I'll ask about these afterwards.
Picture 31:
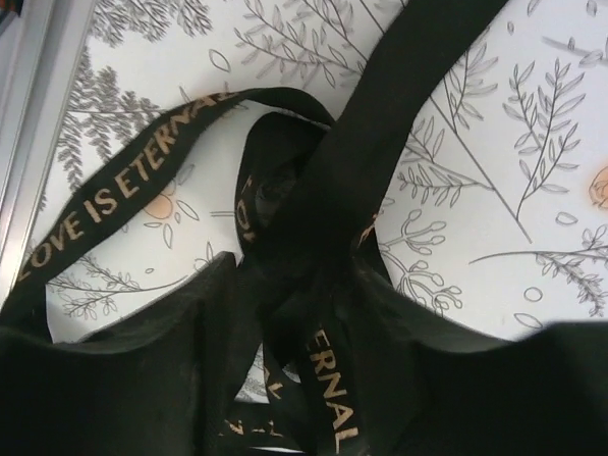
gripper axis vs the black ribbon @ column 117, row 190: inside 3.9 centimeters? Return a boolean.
False
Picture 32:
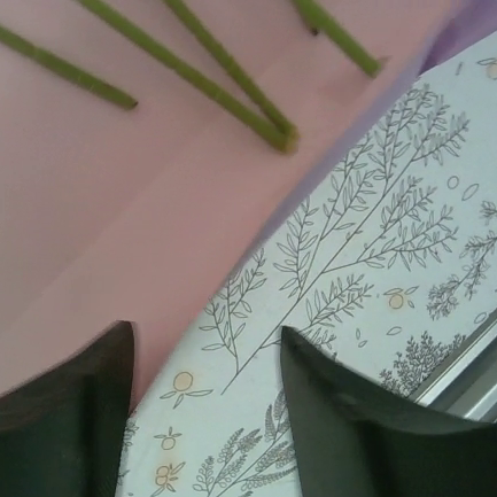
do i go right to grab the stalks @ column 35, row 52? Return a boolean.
False
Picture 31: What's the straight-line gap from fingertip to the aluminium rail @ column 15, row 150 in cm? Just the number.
13.7
